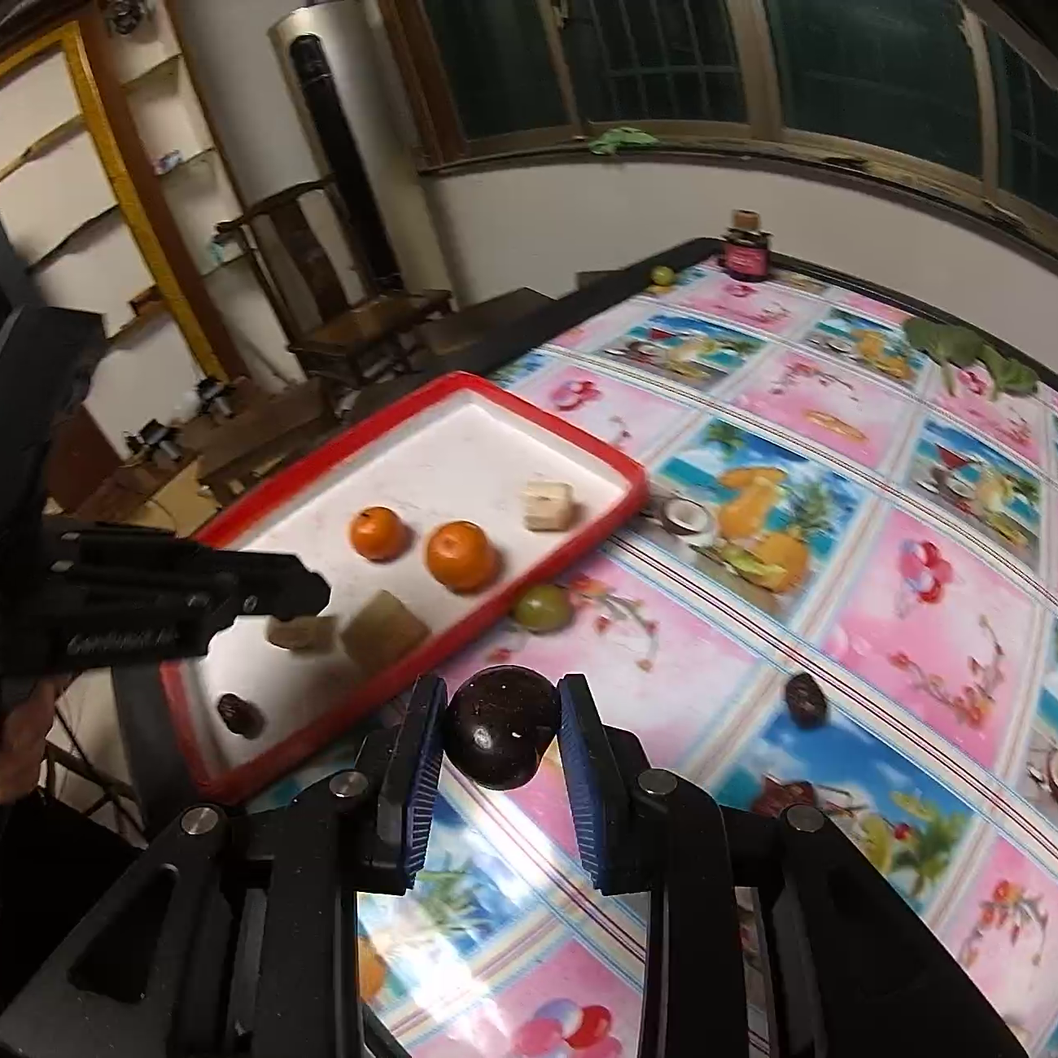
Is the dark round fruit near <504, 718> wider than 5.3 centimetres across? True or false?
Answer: False.
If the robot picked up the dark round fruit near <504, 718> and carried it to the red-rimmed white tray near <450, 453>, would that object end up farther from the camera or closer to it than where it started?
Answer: Farther.
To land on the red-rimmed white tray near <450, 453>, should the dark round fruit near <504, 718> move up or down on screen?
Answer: Up.
